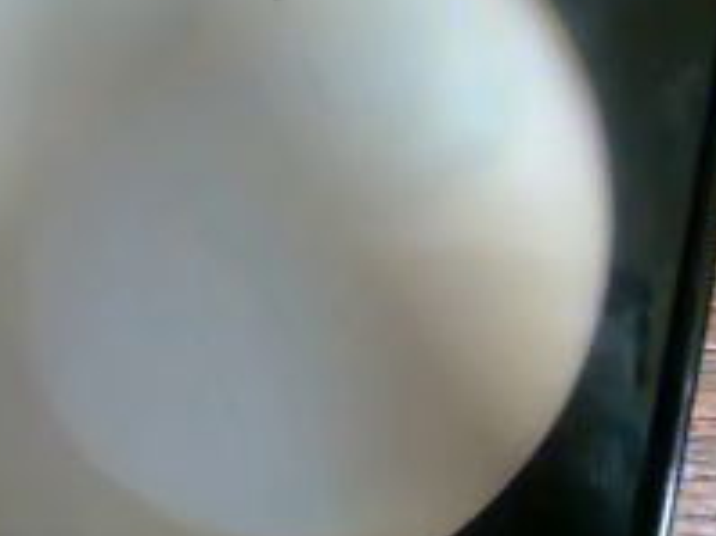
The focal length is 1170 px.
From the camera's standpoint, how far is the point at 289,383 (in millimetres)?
80

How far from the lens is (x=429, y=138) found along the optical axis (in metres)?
0.077

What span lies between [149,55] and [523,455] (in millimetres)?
38

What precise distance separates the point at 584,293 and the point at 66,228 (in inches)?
1.38

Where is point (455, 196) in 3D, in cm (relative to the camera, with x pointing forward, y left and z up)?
(7.8, -0.6, 0.5)

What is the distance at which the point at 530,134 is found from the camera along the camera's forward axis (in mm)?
79

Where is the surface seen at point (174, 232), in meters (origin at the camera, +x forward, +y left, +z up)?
(0.076, 0.012, 0.002)

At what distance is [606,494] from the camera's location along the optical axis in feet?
0.289

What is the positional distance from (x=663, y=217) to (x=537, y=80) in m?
0.014

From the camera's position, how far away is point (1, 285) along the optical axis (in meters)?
0.076

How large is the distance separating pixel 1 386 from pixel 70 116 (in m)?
0.019

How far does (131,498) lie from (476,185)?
0.032 metres

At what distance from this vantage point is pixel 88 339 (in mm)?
77

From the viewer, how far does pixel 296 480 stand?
0.269 feet

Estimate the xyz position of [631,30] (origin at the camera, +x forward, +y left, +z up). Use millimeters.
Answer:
(80, -17, 15)

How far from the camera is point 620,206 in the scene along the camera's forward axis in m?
0.083

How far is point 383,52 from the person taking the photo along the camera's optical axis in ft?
0.248

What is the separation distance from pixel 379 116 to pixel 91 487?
32 millimetres
